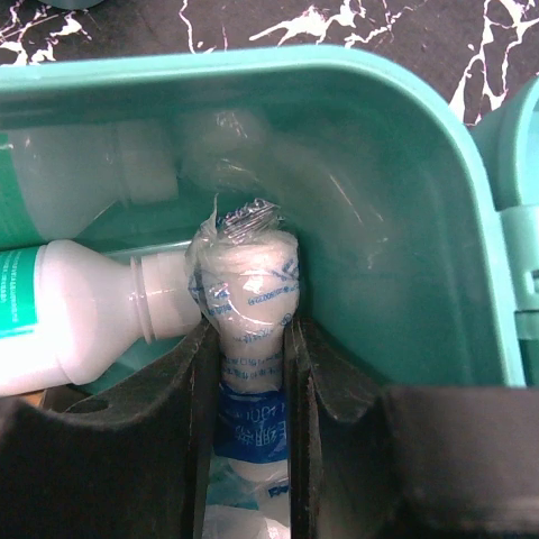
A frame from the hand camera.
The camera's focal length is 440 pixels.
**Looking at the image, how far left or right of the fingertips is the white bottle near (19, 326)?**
left 61 millimetres

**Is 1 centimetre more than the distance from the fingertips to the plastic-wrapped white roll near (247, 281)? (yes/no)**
no

